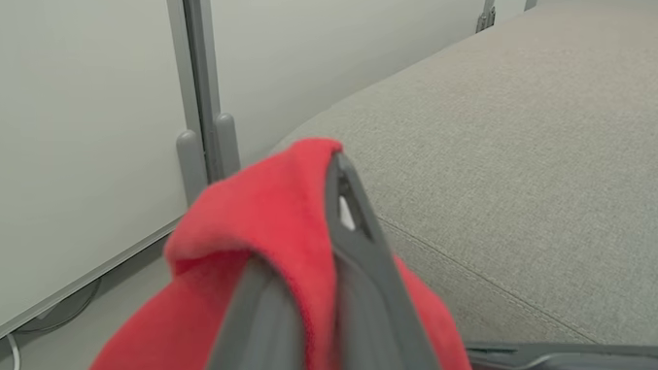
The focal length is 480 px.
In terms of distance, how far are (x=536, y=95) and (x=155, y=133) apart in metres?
0.56

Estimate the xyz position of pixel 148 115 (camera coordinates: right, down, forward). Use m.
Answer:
(-0.274, -0.107, 0.712)

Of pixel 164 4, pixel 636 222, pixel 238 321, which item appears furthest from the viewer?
pixel 164 4

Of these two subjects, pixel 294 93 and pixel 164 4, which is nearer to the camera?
pixel 164 4

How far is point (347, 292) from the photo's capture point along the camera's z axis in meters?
0.07

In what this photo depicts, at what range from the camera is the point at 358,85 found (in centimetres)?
111.2

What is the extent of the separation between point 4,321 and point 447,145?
0.65 metres

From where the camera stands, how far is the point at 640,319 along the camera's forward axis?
14.15 inches

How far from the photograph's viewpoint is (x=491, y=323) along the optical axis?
40.0 centimetres

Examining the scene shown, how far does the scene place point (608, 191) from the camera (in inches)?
17.72

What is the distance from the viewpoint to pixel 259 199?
0.270ft

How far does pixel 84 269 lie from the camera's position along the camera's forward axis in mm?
740

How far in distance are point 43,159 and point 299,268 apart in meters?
0.66

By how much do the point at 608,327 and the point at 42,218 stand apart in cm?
67.4

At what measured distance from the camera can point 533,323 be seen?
38.3 centimetres

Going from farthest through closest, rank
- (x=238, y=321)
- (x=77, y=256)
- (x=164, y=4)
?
(x=77, y=256)
(x=164, y=4)
(x=238, y=321)

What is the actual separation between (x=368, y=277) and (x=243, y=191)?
0.03 meters

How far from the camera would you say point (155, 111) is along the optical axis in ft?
2.36

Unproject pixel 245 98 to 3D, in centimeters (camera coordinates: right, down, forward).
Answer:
(-15.2, -15.9, 85.7)

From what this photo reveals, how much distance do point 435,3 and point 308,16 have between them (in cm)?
49.8

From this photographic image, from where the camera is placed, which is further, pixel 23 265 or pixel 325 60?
pixel 325 60

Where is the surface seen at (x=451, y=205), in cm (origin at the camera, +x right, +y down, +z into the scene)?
(11.9, 1.9, 45.7)

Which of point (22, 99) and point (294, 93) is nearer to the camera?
point (22, 99)
